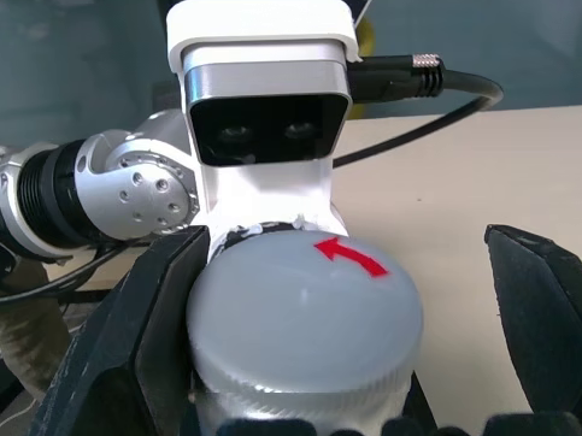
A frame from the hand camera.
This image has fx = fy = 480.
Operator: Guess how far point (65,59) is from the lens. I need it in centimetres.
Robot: 115.3 centimetres
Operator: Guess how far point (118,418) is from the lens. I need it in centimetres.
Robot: 8.0 centimetres
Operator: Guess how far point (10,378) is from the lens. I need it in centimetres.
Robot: 129.0 centimetres
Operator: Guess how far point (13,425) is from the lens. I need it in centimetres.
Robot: 121.6 centimetres
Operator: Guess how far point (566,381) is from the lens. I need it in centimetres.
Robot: 8.2 centimetres
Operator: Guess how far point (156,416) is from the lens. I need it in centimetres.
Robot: 8.5 centimetres
